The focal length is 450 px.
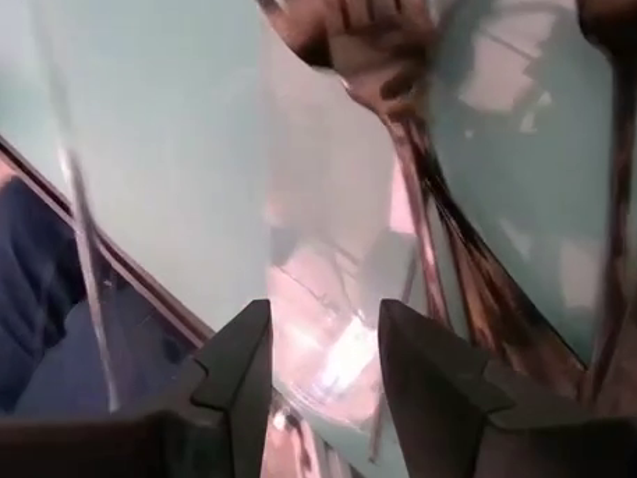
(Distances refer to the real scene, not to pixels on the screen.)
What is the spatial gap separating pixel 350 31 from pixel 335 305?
114mm

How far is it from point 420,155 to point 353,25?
0.046m

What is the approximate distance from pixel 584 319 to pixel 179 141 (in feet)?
0.594

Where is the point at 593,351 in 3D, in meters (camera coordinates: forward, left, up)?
(0.148, -0.087, -0.036)

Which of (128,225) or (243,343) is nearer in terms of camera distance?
(243,343)

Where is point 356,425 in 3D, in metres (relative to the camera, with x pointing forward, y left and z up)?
(0.218, -0.018, -0.090)

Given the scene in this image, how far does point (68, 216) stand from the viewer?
278 millimetres

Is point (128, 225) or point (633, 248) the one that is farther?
point (128, 225)

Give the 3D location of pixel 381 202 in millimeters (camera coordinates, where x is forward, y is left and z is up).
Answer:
(174, -23, 14)

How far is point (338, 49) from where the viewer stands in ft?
0.436

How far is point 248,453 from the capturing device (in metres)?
0.069

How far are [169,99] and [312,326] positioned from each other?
0.415ft

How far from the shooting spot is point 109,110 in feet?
0.757

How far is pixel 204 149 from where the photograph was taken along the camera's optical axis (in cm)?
21.0

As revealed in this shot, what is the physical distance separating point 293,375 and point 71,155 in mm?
182

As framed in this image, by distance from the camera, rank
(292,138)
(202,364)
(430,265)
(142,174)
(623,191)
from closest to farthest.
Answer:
1. (202,364)
2. (623,191)
3. (430,265)
4. (292,138)
5. (142,174)

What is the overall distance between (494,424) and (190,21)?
0.189m

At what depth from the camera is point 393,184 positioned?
16.8 cm

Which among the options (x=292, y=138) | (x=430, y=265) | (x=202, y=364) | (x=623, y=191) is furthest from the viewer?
(x=292, y=138)

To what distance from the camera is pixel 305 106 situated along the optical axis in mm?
175

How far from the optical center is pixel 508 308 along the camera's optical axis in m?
0.153

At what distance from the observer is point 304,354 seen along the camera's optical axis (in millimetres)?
220

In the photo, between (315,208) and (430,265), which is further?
(315,208)
